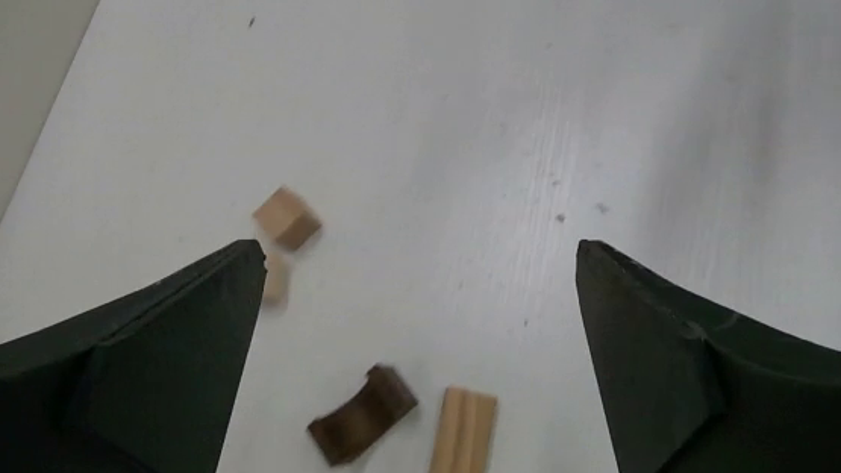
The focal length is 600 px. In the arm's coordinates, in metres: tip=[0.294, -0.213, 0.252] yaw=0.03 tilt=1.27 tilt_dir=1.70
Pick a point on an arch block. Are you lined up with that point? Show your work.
Arch block: at (362, 414)
Going straight down, the gripper lands at: (552, 349)
Offset right in the picture ≈ -0.118 m
Offset up in the picture ≈ -0.036 m
Picture right, in the arm's axes = (cos(yaw), sin(yaw)) = (cos(0.03), sin(0.03)) = (1.000, 0.030)
Picture up, in the arm's axes = (-sin(yaw), cos(yaw)) = (-0.030, 1.000)
Move = offset right * picture right + offset up * picture up = -0.118 * (1.000, 0.030) + (-0.036) * (-0.030, 1.000) = (-0.117, -0.040) m
Goal = tip + move = (0.294, -0.213) + (-0.117, -0.040) = (0.177, -0.253) m
Length of the move = sqrt((-0.117)^2 + (-0.040)^2) = 0.124 m
Lined up (within 0.02 m)? 0.124 >= 0.02, so no
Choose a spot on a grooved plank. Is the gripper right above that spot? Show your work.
Grooved plank: at (462, 441)
Going straight down, the gripper lands at: (552, 349)
Offset right in the picture ≈ -0.054 m
Offset up in the picture ≈ -0.051 m
Picture right, in the arm's axes = (cos(yaw), sin(yaw)) = (cos(0.03), sin(0.03)) = (1.000, 0.030)
Picture up, in the arm's axes = (-sin(yaw), cos(yaw)) = (-0.030, 1.000)
Move = offset right * picture right + offset up * picture up = -0.054 * (1.000, 0.030) + (-0.051) * (-0.030, 1.000) = (-0.052, -0.053) m
Goal = tip + move = (0.294, -0.213) + (-0.052, -0.053) = (0.242, -0.266) m
Length of the move = sqrt((-0.052)^2 + (-0.053)^2) = 0.074 m
Lined up (within 0.02 m)? 0.074 >= 0.02, so no
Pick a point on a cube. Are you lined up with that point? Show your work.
Cube: at (288, 219)
Going straight down, the gripper lands at: (552, 349)
Offset right in the picture ≈ -0.168 m
Offset up in the picture ≈ 0.091 m
Picture right, in the arm's axes = (cos(yaw), sin(yaw)) = (cos(0.03), sin(0.03)) = (1.000, 0.030)
Picture up, in the arm's axes = (-sin(yaw), cos(yaw)) = (-0.030, 1.000)
Move = offset right * picture right + offset up * picture up = -0.168 * (1.000, 0.030) + 0.091 * (-0.030, 1.000) = (-0.171, 0.086) m
Goal = tip + move = (0.294, -0.213) + (-0.171, 0.086) = (0.123, -0.127) m
Length of the move = sqrt((-0.171)^2 + 0.086^2) = 0.191 m
Lined up (within 0.02 m)? 0.191 >= 0.02, so no
